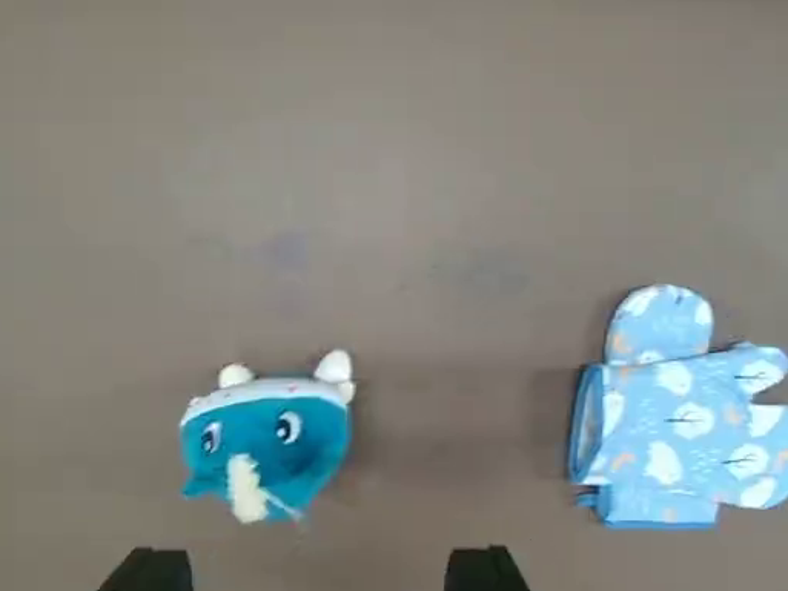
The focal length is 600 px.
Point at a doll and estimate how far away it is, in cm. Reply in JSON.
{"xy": [269, 438], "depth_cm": 45.0}
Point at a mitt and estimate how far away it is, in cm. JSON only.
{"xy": [681, 416], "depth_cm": 59.4}
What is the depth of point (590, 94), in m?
0.581
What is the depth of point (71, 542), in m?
0.647
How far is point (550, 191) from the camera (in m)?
0.596
